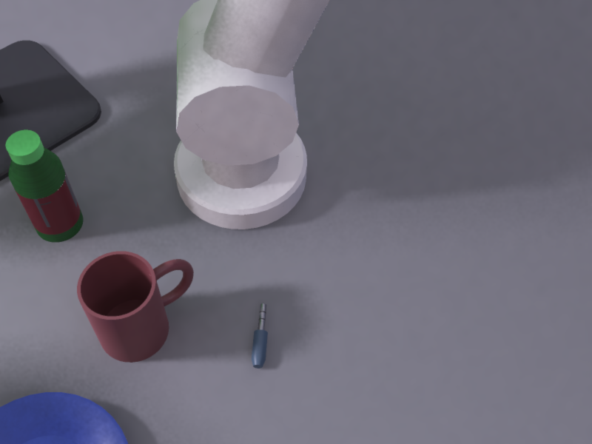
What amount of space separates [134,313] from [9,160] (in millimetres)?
294

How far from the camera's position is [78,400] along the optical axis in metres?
0.635

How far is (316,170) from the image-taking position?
2.634ft

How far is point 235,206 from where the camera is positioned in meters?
0.732

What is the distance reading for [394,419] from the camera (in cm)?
65.1

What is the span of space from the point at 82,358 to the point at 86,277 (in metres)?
0.095

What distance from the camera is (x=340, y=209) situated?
77.5 cm

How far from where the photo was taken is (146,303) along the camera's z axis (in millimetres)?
608

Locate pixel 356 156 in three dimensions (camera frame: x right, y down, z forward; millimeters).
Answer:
(68, -74, 815)

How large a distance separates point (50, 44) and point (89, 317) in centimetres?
43.6

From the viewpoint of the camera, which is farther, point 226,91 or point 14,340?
point 14,340

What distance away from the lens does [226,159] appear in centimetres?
67.4

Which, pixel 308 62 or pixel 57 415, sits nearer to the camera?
pixel 57 415

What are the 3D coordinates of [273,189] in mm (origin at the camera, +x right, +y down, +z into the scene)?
(-23, -34, 745)

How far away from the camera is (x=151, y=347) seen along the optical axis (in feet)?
2.185

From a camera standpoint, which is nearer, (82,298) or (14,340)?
(82,298)

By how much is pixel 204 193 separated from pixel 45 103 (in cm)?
24.2

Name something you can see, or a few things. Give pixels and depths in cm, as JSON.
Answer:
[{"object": "plug", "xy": [260, 340], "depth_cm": 67.6}, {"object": "mug", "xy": [124, 293], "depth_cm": 69.2}]
